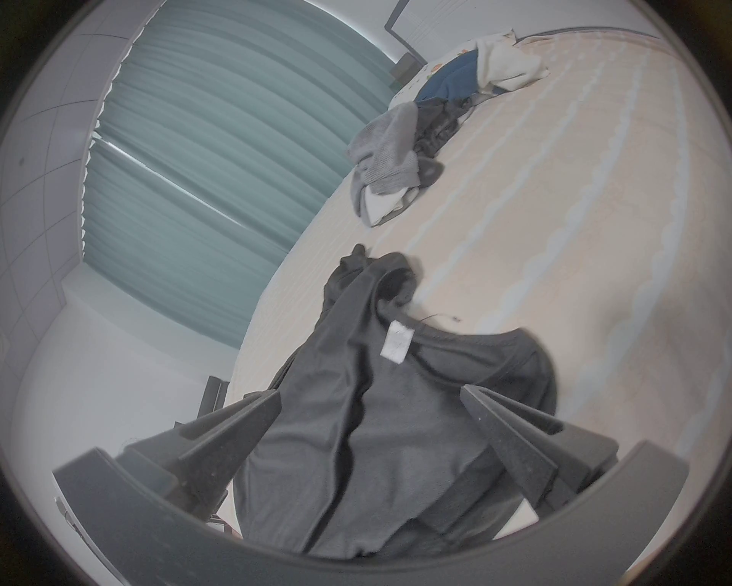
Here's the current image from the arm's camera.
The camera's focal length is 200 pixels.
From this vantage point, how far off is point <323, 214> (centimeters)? Maybe 96.6 cm.
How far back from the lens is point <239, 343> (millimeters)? The camera is 2216 mm from point <239, 343>.
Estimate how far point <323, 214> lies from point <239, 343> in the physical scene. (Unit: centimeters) Roughly 213.4 cm.
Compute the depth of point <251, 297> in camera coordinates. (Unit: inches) 73.2 in, roughly.
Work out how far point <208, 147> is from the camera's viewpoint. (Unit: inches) About 39.3 in.
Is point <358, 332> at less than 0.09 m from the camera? nope
